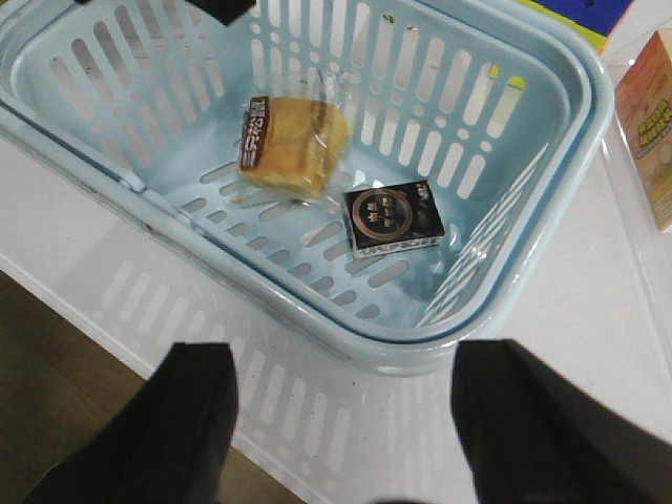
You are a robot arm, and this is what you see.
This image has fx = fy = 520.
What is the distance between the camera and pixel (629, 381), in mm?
About 394 millimeters
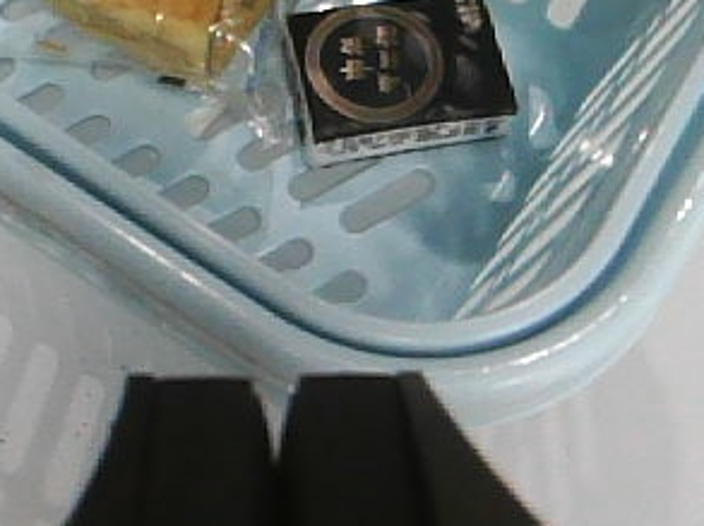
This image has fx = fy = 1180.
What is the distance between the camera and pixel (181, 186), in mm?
About 416 millimeters
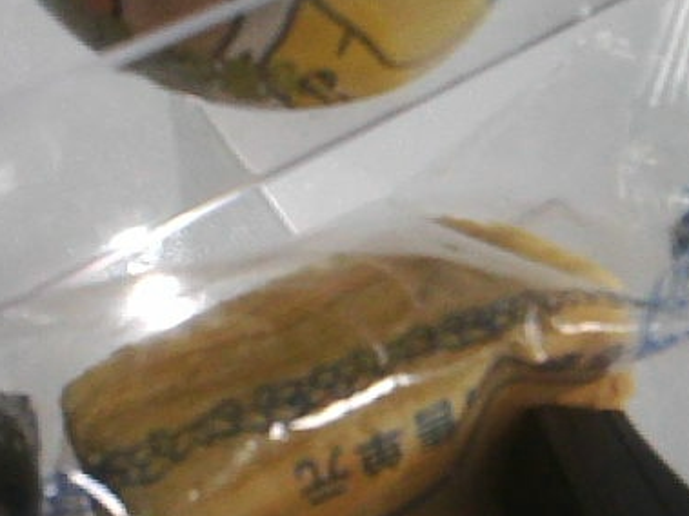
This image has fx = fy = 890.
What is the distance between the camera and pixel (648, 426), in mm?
About 309 millimeters
